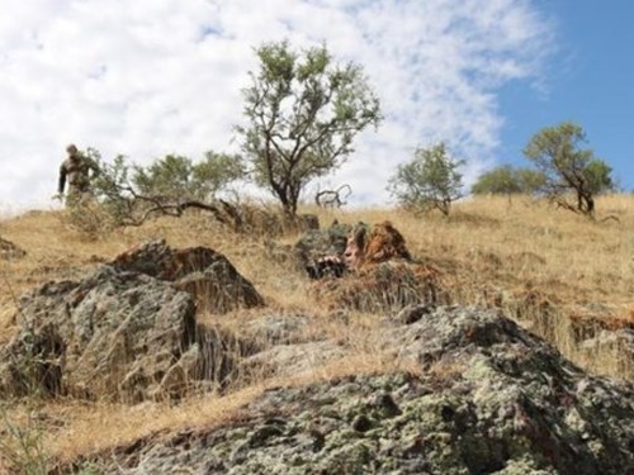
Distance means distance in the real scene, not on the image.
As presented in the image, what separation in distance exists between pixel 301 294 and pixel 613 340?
11.2ft

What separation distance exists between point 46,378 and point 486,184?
38.5m

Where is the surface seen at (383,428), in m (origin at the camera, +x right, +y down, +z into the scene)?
(0.25, 0.71, 3.17)

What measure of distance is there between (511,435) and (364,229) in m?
9.57

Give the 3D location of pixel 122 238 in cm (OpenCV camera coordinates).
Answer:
(-380, 2, 1677)

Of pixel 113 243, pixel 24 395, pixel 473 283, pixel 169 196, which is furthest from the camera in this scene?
pixel 169 196

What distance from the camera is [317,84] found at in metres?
21.2

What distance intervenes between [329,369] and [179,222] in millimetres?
14200

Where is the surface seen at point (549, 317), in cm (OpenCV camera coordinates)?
(230, 79, 850)

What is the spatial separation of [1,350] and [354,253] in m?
6.74

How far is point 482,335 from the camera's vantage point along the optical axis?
4.80 metres

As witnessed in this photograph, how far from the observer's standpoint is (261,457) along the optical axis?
301 centimetres

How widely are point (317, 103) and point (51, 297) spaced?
49.8 ft

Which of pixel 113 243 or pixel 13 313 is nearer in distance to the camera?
pixel 13 313

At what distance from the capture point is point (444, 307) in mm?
5303

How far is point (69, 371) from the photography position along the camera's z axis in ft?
18.9

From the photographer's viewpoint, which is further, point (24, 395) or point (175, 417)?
point (24, 395)

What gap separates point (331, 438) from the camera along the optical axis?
10.1 feet

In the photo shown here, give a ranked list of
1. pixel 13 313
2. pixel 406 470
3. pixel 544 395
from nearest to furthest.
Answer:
pixel 406 470 < pixel 544 395 < pixel 13 313

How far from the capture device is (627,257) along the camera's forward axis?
17.5 m

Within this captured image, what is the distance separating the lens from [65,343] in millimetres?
6133

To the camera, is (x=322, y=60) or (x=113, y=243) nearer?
(x=113, y=243)

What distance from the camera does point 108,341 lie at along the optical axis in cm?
584
